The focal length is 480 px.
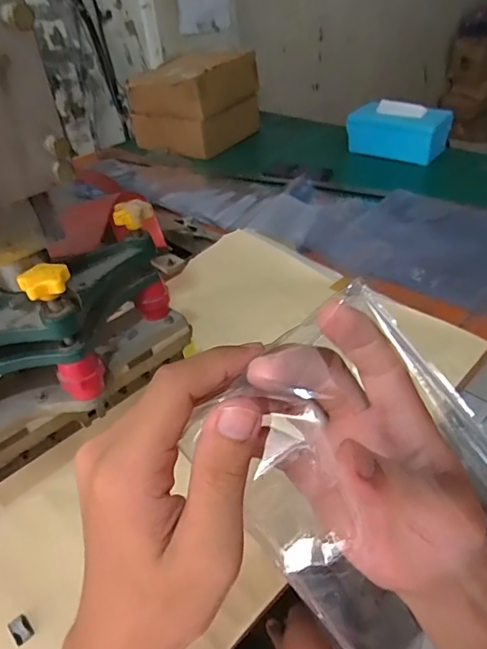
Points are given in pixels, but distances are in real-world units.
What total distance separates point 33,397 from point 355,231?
0.652m

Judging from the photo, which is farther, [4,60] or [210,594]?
[4,60]

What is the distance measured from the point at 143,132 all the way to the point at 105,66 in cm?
75.8

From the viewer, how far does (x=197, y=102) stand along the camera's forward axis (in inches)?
49.23

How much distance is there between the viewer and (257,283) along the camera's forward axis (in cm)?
79.6

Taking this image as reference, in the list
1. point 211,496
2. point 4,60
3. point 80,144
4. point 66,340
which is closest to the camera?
point 211,496

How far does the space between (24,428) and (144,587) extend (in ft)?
1.044

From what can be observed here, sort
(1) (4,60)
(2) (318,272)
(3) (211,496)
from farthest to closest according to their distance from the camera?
1. (2) (318,272)
2. (1) (4,60)
3. (3) (211,496)

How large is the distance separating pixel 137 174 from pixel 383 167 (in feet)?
2.164

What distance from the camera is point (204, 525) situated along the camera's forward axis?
16.5cm

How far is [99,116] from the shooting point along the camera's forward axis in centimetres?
199.5

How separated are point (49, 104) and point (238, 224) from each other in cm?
60.9

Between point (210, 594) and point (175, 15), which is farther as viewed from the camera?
point (175, 15)

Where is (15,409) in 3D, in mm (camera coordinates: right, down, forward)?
(-208, 77, 436)

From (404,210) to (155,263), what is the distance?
1.602 ft

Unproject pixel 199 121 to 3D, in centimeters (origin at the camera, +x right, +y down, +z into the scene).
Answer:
(-11.8, -54.1, 127.8)

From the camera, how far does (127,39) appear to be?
1971 mm

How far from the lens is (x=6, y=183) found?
33.8 cm

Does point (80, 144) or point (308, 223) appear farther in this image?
point (80, 144)

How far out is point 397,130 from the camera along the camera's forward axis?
45.95 inches

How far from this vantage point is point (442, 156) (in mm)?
1230

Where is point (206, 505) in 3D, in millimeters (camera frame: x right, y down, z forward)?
(-13, 63, 166)

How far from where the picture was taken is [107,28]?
1897 mm
